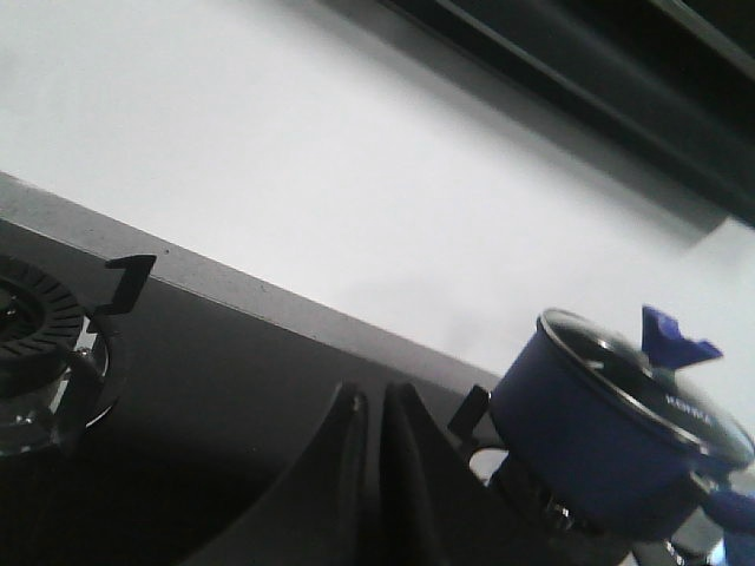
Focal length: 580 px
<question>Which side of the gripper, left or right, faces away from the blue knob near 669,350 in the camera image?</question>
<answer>Left.</answer>
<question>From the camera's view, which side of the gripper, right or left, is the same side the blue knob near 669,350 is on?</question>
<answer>Right.</answer>
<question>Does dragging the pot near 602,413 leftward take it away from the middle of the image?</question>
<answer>No.</answer>
